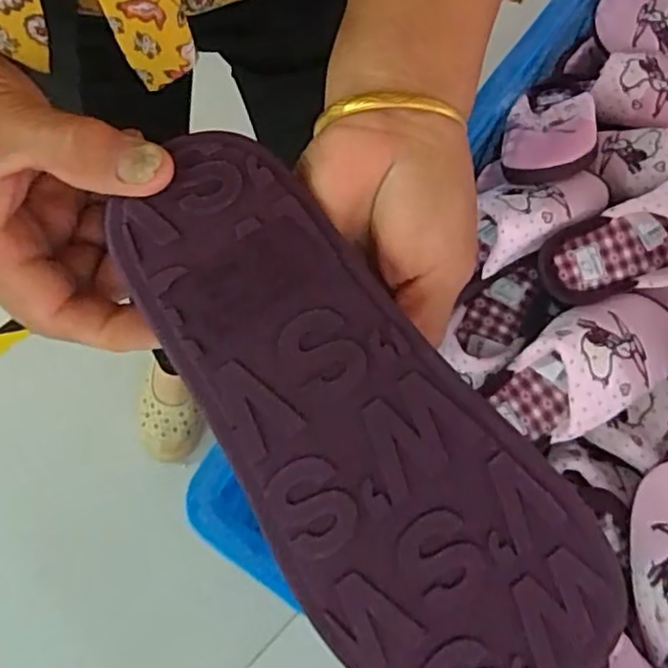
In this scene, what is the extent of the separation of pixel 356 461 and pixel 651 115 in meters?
0.648

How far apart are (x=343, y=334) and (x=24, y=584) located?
2.849 feet

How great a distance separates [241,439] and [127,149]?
0.360 feet

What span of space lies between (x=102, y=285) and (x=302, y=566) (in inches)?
5.14

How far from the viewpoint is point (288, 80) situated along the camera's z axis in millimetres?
611

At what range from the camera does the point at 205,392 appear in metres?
0.237

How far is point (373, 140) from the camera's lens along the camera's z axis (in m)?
0.241

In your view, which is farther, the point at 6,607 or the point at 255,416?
the point at 6,607

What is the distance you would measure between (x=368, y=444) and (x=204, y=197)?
10.8 cm

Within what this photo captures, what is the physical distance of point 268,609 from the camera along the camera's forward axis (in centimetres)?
95.4

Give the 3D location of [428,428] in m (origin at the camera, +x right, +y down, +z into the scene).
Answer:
(0.035, 0.032, 0.244)

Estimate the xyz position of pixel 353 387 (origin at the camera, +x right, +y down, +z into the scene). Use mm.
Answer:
(8, 17, 242)

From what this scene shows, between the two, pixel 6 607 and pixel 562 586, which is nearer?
pixel 562 586

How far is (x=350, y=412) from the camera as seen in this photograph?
0.792ft

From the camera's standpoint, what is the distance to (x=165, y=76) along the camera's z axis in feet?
0.775

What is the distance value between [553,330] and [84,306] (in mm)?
475

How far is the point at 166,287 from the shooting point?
0.236 m

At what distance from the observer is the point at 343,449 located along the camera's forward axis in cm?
24.1

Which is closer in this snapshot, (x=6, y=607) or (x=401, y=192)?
(x=401, y=192)

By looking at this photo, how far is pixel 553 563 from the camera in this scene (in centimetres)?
25.1

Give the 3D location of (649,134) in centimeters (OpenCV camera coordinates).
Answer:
(34.3, -21.6, 65.1)
